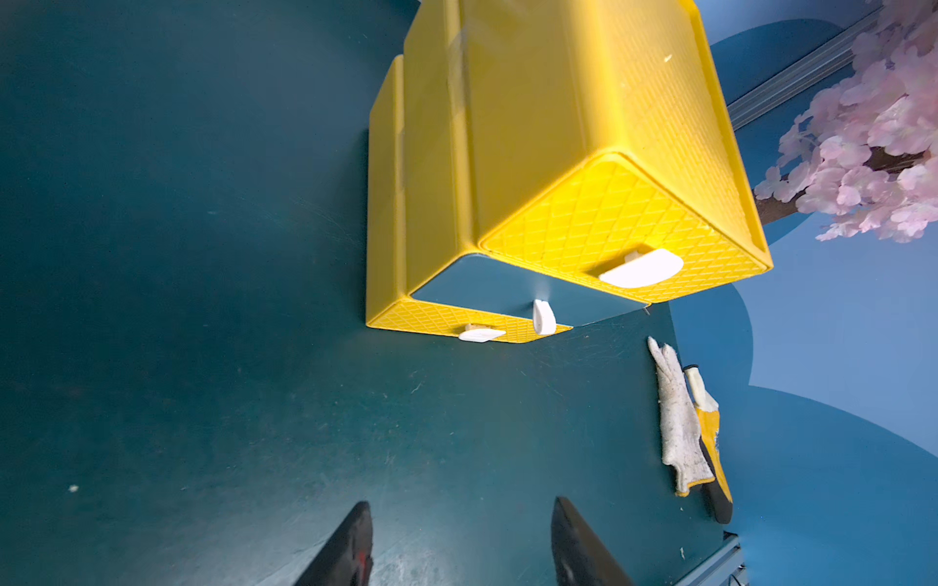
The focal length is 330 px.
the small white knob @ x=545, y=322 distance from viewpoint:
234 millimetres
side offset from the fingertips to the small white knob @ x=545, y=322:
59 millimetres right
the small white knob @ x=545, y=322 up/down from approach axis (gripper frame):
25 millimetres down
